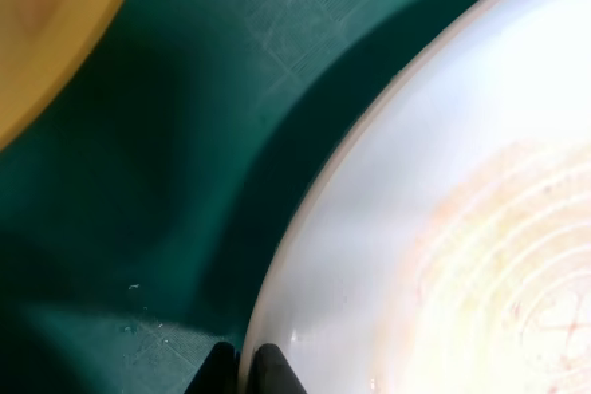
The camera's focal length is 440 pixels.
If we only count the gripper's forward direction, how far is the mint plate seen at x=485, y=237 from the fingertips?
2.2 cm forward.
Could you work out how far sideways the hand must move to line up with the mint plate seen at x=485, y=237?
That's 6.0 cm right.
